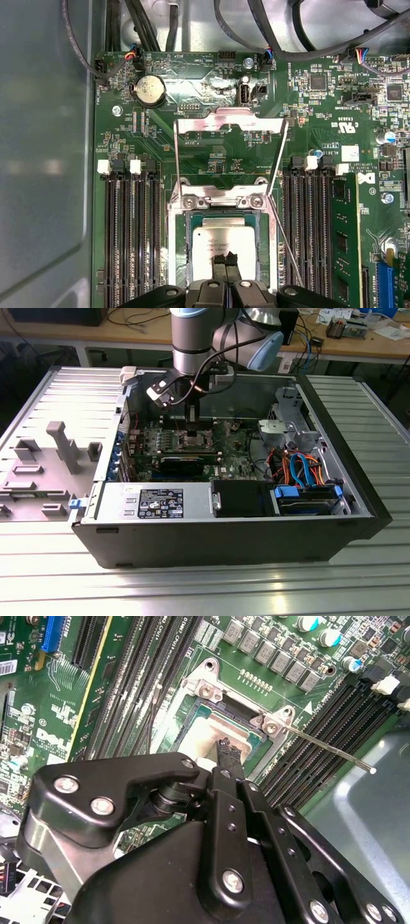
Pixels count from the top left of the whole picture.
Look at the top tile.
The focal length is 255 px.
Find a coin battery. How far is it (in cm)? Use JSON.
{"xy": [148, 88], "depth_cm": 17.6}
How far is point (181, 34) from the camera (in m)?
0.201
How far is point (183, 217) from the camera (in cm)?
17.6
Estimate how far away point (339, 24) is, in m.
0.204
